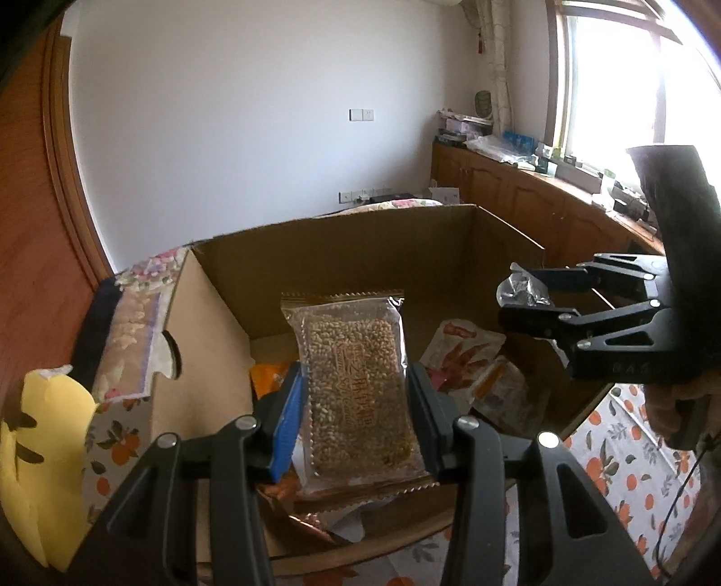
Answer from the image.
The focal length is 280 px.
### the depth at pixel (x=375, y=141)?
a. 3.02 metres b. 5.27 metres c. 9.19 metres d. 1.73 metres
d.

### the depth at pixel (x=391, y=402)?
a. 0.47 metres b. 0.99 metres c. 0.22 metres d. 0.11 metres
d.

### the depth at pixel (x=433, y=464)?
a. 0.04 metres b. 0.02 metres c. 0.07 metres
c.

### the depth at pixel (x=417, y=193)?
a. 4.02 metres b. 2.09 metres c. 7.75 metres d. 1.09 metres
b.

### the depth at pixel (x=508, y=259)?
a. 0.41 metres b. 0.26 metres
b.

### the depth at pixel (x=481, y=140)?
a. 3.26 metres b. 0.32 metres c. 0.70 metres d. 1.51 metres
d.

